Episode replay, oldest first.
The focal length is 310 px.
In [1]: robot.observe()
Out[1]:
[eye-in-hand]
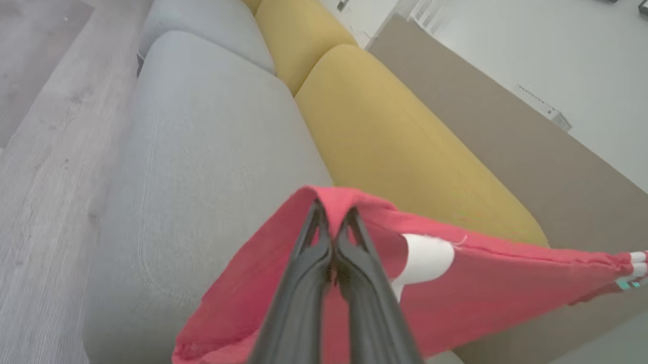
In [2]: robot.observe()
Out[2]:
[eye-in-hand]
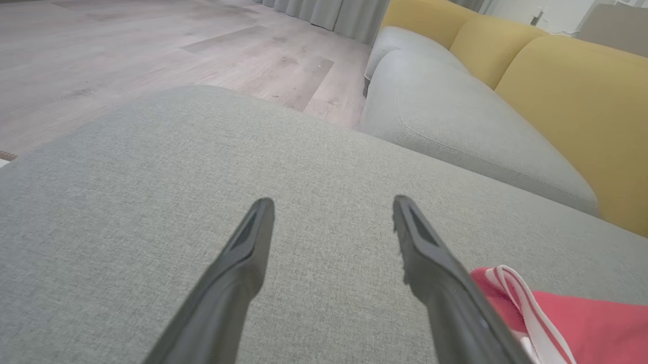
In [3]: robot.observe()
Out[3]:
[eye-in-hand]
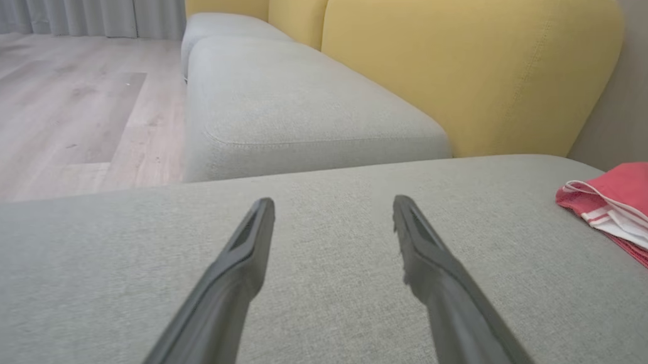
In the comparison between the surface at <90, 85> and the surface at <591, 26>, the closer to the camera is the surface at <591, 26>.
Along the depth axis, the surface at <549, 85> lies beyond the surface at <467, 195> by 24.3 centimetres.
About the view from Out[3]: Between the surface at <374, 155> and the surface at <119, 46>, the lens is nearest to the surface at <374, 155>.
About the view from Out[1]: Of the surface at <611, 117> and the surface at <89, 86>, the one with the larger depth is the surface at <89, 86>.
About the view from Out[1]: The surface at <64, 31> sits 133.2 centimetres from the camera.
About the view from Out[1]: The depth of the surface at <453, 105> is 116.4 centimetres.
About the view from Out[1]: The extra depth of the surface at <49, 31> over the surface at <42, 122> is 33.4 centimetres.
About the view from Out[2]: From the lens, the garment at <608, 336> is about 22.8 centimetres away.
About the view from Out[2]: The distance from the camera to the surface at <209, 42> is 181.3 centimetres.
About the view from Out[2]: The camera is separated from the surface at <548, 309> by 24.3 centimetres.
